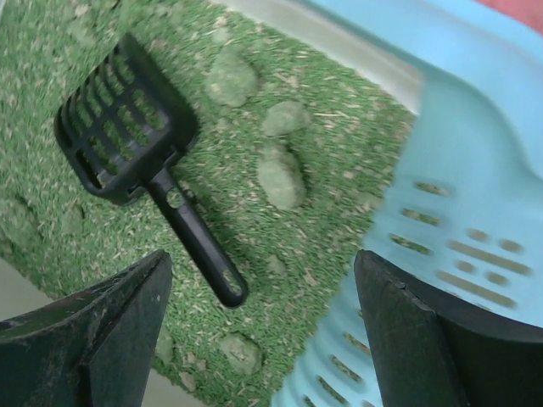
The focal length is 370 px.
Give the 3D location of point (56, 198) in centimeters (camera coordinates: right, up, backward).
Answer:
(-18.6, 0.4, -31.7)

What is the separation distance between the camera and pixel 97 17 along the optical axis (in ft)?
0.97

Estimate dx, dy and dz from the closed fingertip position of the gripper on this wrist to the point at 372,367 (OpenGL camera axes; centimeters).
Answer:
(4.7, -5.1, -1.2)

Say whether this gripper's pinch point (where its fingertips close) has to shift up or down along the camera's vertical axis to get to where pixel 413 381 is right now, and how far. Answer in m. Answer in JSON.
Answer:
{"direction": "down", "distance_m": 0.023}

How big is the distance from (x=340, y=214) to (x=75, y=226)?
222 mm

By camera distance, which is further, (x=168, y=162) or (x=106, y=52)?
(x=106, y=52)

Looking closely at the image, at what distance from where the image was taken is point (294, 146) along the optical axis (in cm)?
26.2

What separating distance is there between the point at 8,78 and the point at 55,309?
0.33 m

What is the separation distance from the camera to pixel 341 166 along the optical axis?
0.26 metres

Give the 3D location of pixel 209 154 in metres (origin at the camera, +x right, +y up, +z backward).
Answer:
(-0.047, 0.037, -0.279)

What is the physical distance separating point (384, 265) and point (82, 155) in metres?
0.25

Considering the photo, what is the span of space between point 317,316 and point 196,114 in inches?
6.87

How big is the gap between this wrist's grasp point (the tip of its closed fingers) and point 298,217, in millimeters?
119

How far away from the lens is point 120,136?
26.3 cm

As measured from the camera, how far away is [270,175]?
0.25m

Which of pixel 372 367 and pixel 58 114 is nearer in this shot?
pixel 372 367

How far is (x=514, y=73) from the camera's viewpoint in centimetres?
13.3

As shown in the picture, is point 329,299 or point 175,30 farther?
point 175,30

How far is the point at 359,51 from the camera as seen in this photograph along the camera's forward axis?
0.816ft

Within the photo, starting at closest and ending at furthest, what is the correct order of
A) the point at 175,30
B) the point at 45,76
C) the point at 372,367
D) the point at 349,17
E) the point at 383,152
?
the point at 349,17
the point at 372,367
the point at 383,152
the point at 175,30
the point at 45,76

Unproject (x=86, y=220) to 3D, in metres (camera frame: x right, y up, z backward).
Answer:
(-0.157, -0.015, -0.309)

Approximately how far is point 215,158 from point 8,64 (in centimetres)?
21.8

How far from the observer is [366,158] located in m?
0.25

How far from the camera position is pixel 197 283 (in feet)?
0.93

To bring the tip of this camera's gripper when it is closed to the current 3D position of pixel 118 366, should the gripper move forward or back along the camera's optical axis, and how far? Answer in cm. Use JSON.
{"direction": "back", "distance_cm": 5.3}

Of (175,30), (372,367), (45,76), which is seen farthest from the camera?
(45,76)

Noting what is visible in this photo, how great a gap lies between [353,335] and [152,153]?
18.1 centimetres
